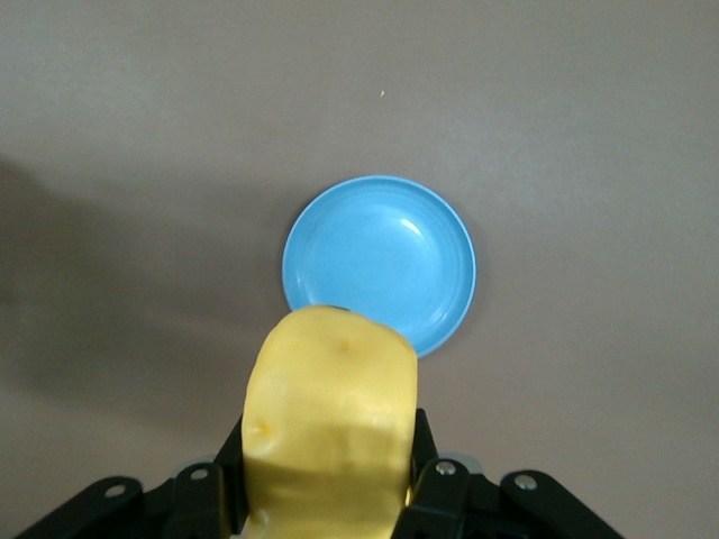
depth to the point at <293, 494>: 12.6 centimetres
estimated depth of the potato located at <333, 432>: 12.5 centimetres
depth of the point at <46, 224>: 48.4 centimetres
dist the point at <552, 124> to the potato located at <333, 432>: 40.3 centimetres
